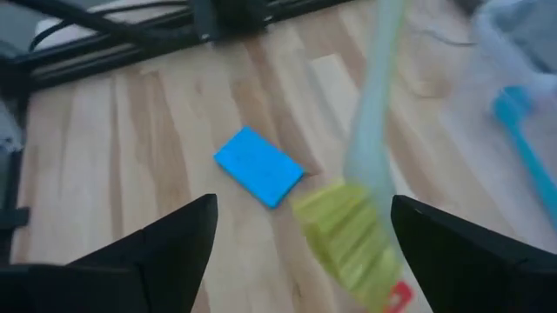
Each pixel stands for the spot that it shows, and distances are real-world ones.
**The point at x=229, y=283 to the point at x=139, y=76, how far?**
36.3 cm

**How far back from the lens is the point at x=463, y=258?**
7.0 cm

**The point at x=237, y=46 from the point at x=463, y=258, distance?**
47.3 cm

